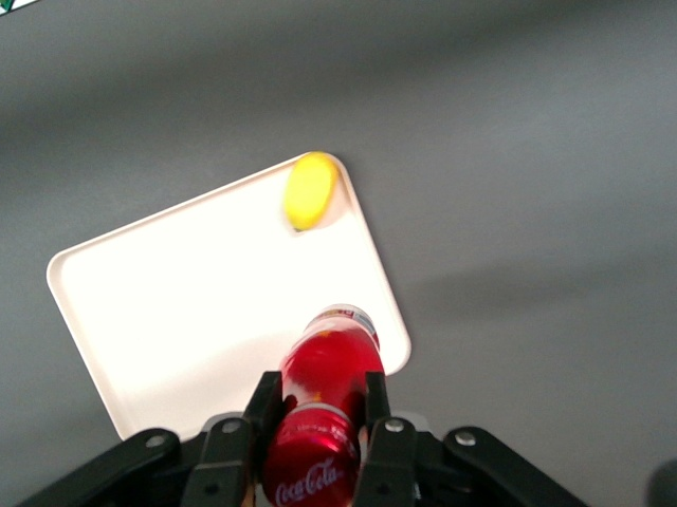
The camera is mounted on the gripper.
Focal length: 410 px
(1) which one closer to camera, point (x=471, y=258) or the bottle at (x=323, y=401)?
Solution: The bottle at (x=323, y=401)
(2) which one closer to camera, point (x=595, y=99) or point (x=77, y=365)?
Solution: Point (x=595, y=99)
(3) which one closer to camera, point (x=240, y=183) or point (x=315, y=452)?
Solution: Point (x=315, y=452)
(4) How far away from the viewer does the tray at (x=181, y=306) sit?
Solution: 18.8 inches
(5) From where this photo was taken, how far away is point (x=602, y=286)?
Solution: 17.6 inches
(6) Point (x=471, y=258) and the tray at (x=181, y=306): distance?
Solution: 13.3 inches
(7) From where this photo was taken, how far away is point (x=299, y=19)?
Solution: 16.9 inches
